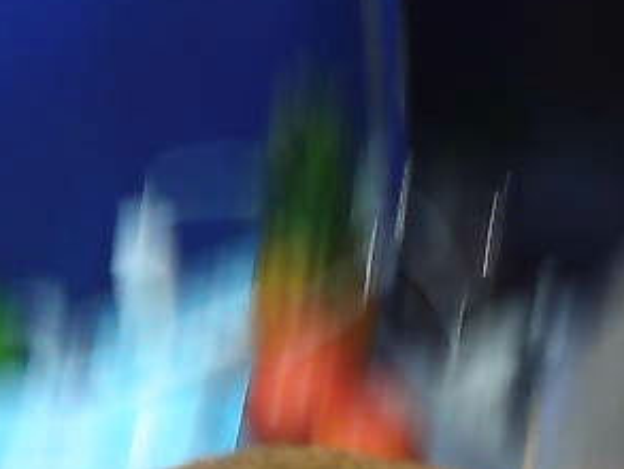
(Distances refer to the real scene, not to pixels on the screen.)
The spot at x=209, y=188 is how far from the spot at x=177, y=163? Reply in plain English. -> I'd say 1.5 inches.
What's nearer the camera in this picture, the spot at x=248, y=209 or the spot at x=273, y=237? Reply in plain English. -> Looks like the spot at x=273, y=237.
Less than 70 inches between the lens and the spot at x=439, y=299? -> Yes
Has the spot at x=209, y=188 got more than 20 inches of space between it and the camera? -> Yes
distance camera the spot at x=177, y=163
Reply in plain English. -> Somewhere near 33.4 inches.
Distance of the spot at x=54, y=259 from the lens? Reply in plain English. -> Looks like 32.8 inches.
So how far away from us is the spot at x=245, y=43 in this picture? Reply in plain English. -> 32.9 inches.
